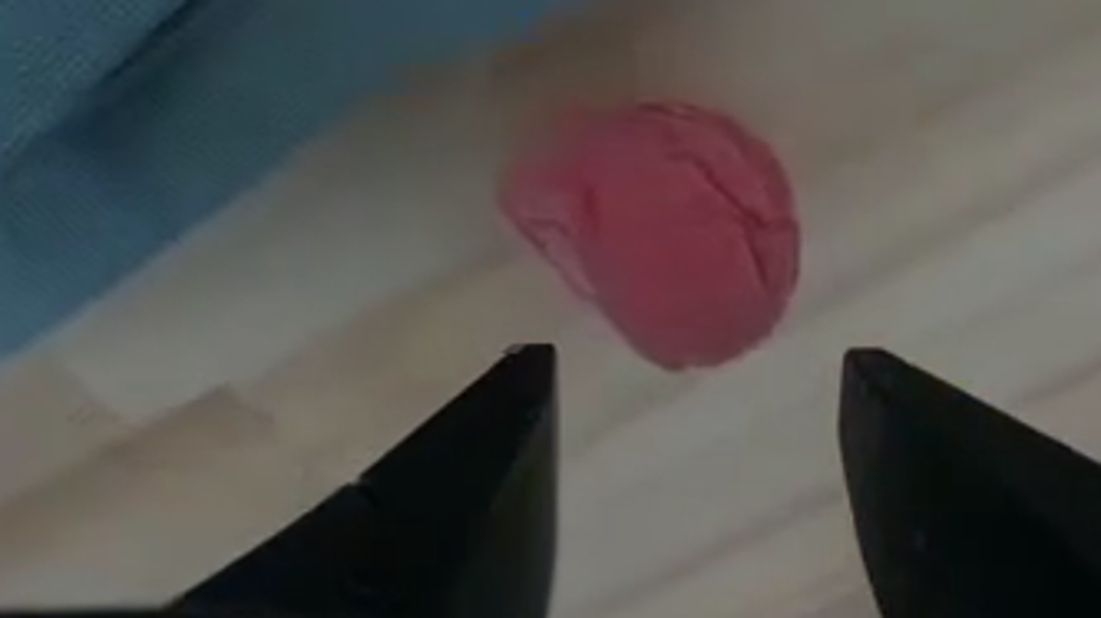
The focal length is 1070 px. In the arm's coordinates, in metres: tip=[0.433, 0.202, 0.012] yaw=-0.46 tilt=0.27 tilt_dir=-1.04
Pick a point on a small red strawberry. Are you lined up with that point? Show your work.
Small red strawberry: at (656, 232)
Spot straight below the gripper: (645, 291)
Error right in the picture ≈ -0.006 m
Error up in the picture ≈ 0.021 m
Picture right, in the arm's axes = (cos(yaw), sin(yaw)) = (cos(-0.46), sin(-0.46)) = (0.896, -0.444)
Picture up, in the arm's axes = (-sin(yaw), cos(yaw)) = (0.444, 0.896)
Move = error right × picture right + error up × picture up = -0.006 × (0.896, -0.444) + 0.021 × (0.444, 0.896) = (0.004, 0.021) m
Target = tip + move = (0.433, 0.202) + (0.004, 0.021) = (0.437, 0.223) m
Length of the move = √(0.004² + 0.021²) = 0.021 m
Lined up (within 0.02 m)? 0.021 ≥ 0.02, so no
